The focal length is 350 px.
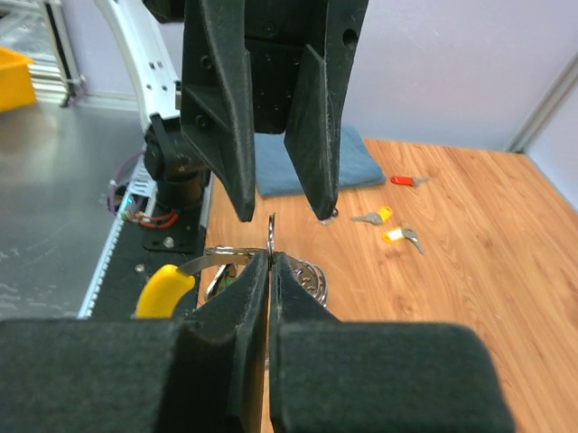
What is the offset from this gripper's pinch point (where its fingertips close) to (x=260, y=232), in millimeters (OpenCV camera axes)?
(-32, 7, 382)

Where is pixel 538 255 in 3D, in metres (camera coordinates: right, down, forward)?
(0.427, 0.070, 0.588)

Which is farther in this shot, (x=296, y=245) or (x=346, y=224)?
(x=346, y=224)

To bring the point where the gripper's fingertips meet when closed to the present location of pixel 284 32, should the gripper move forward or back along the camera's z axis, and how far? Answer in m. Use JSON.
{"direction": "forward", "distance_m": 0.022}

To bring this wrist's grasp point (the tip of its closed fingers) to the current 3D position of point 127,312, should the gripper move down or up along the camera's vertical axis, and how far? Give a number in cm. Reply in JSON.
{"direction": "down", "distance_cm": 9.5}

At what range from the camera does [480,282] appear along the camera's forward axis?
526mm

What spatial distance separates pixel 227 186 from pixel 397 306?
387mm

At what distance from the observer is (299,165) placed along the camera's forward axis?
179 mm

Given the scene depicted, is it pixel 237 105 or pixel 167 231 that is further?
pixel 167 231

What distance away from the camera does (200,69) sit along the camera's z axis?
0.547 feet

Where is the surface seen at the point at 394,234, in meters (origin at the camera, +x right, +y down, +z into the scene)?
(0.174, 0.032, 0.568)

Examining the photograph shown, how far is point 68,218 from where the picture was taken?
19.30 inches

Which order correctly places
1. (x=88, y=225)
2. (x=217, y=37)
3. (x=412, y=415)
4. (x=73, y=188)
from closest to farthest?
(x=412, y=415) → (x=217, y=37) → (x=88, y=225) → (x=73, y=188)

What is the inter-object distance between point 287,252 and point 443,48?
533 millimetres

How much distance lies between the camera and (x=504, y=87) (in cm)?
76.2

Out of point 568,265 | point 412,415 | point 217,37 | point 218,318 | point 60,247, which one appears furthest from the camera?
point 568,265

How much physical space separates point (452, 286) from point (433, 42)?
482 mm

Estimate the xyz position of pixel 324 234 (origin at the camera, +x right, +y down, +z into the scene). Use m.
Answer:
(0.060, 0.031, 0.549)

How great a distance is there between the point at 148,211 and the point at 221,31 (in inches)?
16.95

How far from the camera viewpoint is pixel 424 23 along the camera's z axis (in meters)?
0.663

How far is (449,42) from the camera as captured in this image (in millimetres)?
691

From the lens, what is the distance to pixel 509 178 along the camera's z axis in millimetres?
745

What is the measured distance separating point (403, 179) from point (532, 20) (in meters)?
0.393

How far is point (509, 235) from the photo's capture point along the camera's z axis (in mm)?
613

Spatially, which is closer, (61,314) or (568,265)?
(61,314)

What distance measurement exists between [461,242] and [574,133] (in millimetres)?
417

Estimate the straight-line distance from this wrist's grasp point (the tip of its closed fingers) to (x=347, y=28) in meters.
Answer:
0.109
